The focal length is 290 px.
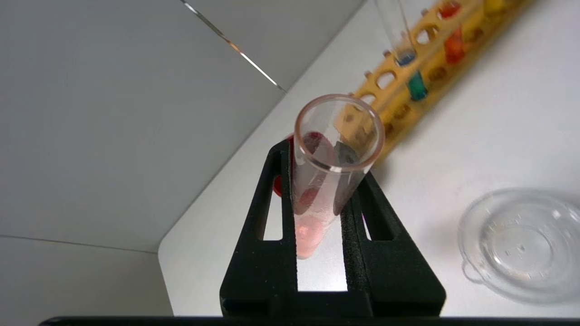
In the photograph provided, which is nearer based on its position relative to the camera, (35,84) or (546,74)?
(546,74)

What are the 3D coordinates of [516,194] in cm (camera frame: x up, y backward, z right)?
(-3.2, -27.6, 21.9)

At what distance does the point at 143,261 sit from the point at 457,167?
1.933 ft

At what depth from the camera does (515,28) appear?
331mm

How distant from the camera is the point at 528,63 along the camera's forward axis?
1.022 ft

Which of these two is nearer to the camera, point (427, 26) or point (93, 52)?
point (427, 26)

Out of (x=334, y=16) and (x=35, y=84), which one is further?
(x=334, y=16)

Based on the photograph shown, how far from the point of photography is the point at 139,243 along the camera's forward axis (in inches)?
22.01

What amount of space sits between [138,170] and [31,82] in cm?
17.8

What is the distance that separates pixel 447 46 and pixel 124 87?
0.395 meters

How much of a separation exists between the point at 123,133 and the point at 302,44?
302mm

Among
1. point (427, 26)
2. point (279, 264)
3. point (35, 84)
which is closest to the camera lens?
point (279, 264)

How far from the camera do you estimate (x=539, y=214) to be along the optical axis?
26.2 cm

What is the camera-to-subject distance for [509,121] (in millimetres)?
303

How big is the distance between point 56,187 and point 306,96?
39.4cm

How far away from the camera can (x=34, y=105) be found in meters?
0.337

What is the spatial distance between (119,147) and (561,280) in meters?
0.519

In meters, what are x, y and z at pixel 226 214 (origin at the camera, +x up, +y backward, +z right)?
(-0.092, -0.498, -0.103)

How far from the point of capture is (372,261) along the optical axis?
2.94 inches

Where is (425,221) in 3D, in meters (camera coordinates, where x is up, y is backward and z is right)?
(-0.066, -0.316, 0.150)

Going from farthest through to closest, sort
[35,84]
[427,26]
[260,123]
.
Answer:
1. [260,123]
2. [35,84]
3. [427,26]

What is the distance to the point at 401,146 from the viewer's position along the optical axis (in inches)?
14.15

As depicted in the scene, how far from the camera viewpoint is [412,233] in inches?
12.61
